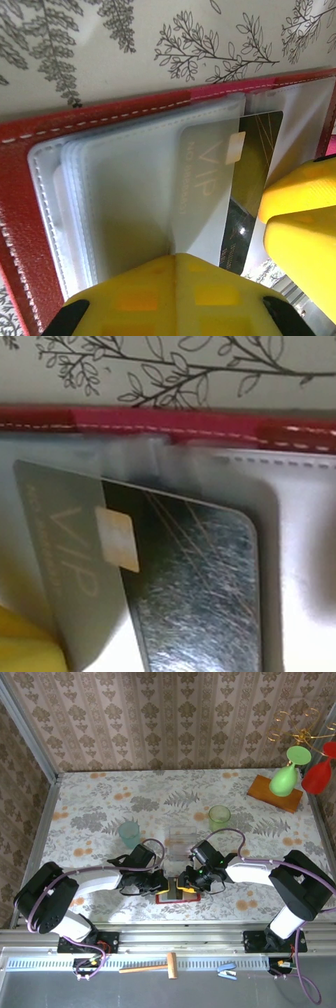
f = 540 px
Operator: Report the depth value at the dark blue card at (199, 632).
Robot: 3.6 inches
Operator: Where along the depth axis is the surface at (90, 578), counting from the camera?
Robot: 4.2 inches
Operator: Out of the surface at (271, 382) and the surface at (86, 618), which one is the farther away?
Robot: The surface at (86, 618)
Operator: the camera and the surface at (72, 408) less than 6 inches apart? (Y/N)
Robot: Y
